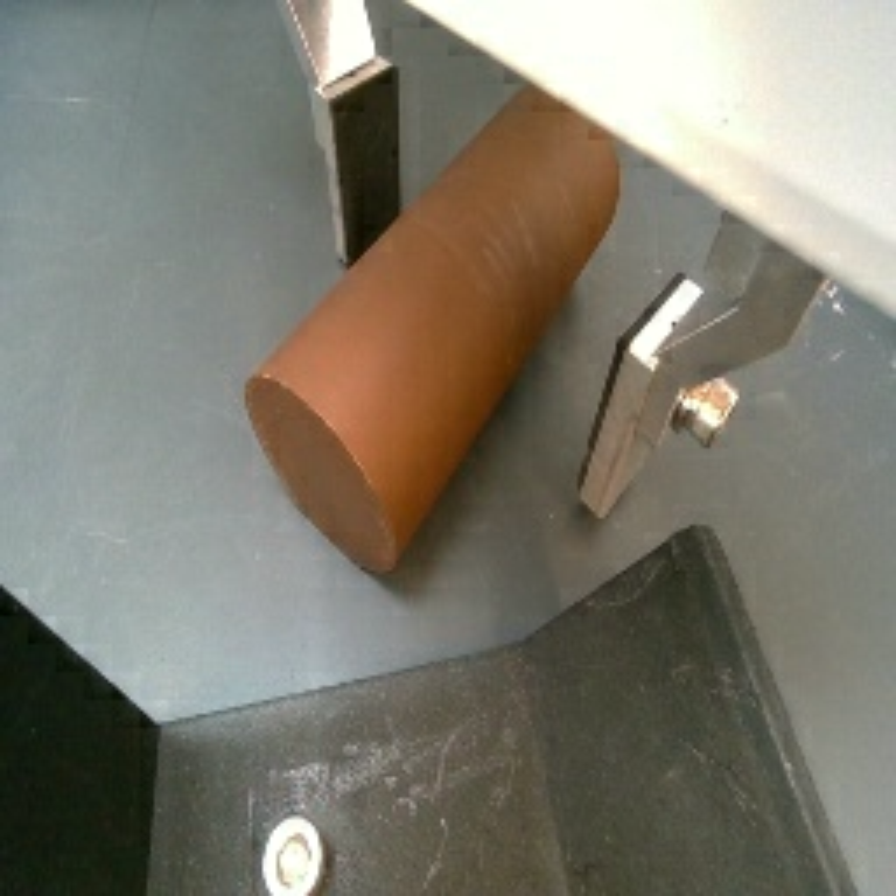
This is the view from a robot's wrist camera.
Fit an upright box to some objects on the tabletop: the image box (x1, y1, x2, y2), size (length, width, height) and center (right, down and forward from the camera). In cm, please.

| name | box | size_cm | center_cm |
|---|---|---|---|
| brown cylinder | [245, 88, 620, 570] | [10.0, 3.6, 4.0] | [0.4, -2.4, 13.3] |

